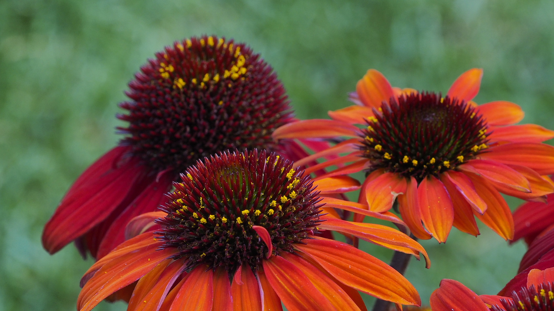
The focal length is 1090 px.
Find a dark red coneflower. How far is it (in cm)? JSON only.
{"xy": [172, 136], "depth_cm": 29.5}
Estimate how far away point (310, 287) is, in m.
0.231
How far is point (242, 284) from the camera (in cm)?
23.5
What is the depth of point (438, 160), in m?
0.274
